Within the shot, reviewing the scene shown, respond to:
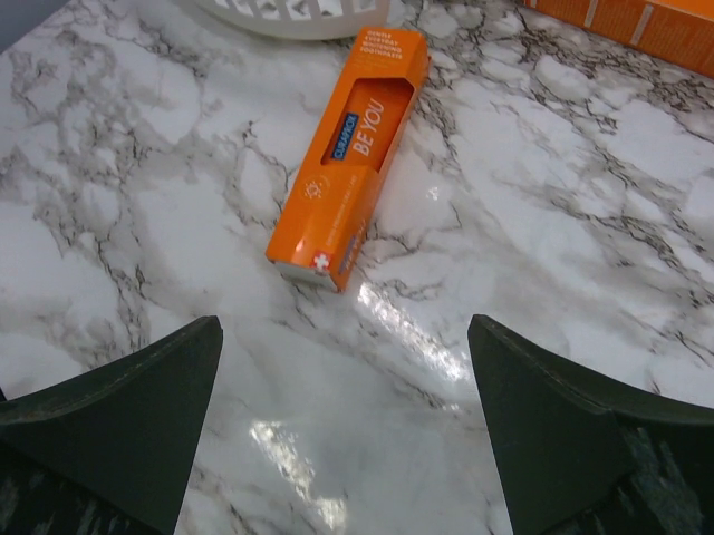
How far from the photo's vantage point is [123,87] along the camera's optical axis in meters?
0.33

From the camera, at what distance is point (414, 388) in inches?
8.41

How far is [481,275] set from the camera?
0.749ft

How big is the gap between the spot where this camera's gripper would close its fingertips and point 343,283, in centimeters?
8.4

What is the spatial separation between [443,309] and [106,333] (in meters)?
0.20

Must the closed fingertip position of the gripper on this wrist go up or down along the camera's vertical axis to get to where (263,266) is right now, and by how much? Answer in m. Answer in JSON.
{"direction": "up", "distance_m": 0.021}

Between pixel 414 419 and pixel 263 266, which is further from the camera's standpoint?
pixel 263 266

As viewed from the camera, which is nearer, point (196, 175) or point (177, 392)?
point (177, 392)

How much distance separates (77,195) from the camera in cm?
29.8

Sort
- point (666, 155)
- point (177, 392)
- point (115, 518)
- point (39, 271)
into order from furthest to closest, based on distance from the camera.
point (39, 271) > point (666, 155) > point (177, 392) > point (115, 518)

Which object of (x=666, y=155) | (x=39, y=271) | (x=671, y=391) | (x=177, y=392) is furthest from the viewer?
(x=39, y=271)

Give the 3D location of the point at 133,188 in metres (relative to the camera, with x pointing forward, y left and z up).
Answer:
(0.291, 0.152, 0.054)

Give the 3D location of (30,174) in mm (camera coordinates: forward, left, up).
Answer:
(314, 239, 69)

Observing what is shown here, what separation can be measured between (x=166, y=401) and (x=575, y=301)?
18.9 centimetres

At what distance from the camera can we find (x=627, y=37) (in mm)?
259

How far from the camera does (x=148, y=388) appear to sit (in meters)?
0.10

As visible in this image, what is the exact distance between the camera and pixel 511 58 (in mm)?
277

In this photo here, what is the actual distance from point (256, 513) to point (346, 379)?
75mm

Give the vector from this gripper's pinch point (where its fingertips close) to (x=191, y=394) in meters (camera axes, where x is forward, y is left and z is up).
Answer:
(-0.025, 0.042, -0.016)

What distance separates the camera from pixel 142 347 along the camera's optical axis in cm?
24.8

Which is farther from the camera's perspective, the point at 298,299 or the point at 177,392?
the point at 298,299

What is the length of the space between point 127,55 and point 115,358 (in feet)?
0.80

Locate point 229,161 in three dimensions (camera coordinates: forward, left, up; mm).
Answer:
(286, 86, 71)

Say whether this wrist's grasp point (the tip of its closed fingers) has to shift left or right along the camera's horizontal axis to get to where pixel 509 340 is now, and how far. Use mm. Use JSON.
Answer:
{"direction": "right", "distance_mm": 46}

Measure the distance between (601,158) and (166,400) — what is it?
244 mm

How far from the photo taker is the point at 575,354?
0.21 metres

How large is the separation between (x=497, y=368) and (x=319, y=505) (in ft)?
0.43
